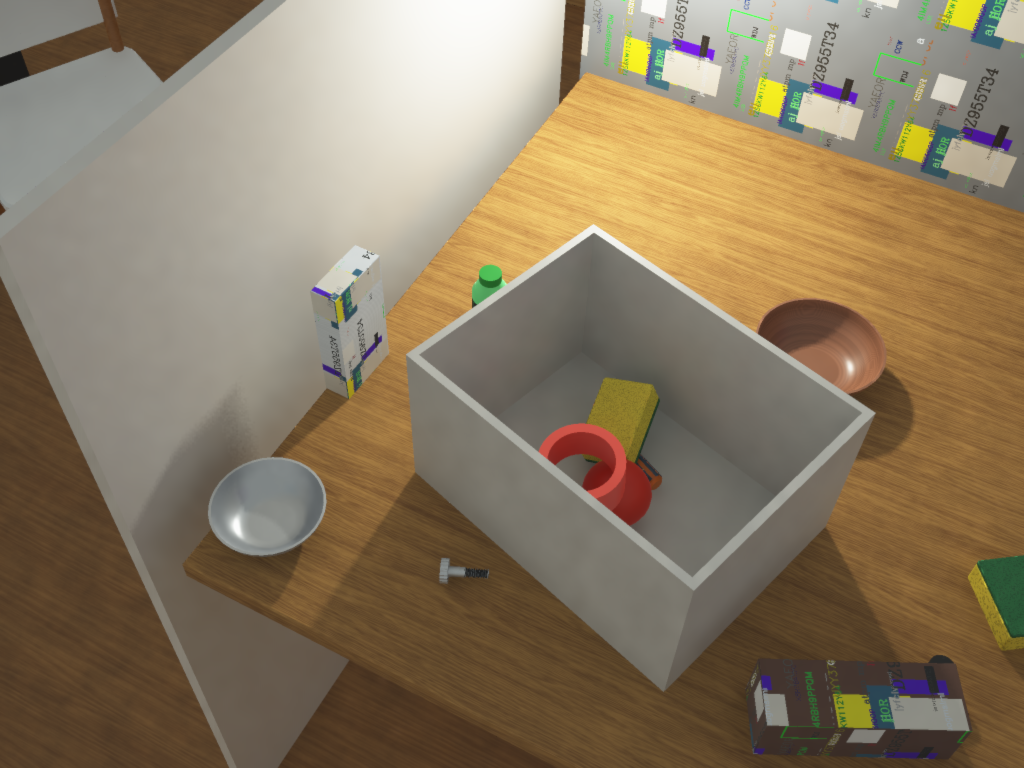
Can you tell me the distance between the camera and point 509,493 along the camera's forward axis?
120.8 cm

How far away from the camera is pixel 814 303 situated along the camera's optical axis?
1.510 m

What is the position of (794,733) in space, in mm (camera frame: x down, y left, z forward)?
(348, -282, 1114)

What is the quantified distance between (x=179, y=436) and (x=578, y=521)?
0.483 metres

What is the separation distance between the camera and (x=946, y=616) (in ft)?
4.150

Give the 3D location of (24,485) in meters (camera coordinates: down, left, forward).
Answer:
(0.214, 1.030, 2.362)

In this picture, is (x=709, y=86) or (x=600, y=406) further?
(x=709, y=86)

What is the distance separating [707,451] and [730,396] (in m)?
0.110

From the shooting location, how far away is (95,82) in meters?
2.503

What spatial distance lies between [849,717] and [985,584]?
0.271 meters

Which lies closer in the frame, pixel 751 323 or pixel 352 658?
pixel 352 658

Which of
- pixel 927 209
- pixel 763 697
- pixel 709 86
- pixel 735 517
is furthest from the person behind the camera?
pixel 709 86

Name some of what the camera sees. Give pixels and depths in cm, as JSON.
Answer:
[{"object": "box", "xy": [351, 320], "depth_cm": 136.2}]

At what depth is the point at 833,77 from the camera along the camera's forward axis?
1.700 metres

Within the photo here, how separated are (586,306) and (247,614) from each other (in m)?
0.680

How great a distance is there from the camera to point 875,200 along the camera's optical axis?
5.633ft

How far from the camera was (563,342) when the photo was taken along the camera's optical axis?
4.745ft

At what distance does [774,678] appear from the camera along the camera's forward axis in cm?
113.1
